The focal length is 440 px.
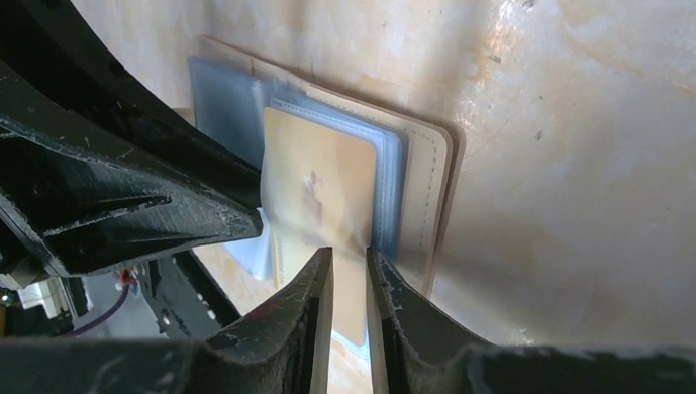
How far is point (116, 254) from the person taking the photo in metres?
0.178

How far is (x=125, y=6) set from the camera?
0.939ft

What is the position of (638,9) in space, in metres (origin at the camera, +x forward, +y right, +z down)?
(0.080, 0.055, -0.036)

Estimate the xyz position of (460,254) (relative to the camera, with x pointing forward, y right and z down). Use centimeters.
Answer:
(13.0, 3.4, 1.7)

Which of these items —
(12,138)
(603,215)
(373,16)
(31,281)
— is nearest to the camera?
(603,215)

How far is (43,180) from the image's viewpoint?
16.5cm

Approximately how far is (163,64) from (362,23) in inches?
6.92

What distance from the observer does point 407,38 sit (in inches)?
4.83

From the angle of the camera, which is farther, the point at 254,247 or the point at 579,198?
the point at 254,247

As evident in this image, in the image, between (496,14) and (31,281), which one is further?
(31,281)

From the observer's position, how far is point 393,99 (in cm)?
13.3

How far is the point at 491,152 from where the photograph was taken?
0.112m

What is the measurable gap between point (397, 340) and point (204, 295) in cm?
28.5

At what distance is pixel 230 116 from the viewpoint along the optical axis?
0.631 feet

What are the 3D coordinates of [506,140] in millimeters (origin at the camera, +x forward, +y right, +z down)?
(108, 40, -14)

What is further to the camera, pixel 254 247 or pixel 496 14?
pixel 254 247

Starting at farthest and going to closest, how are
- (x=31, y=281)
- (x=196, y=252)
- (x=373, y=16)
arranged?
(x=196, y=252)
(x=31, y=281)
(x=373, y=16)

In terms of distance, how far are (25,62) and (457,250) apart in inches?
6.79

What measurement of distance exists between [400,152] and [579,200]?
51mm

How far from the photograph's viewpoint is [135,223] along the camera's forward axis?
172mm

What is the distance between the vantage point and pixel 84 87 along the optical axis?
0.173m

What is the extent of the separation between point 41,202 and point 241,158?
0.077 m

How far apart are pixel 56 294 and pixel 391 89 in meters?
1.465
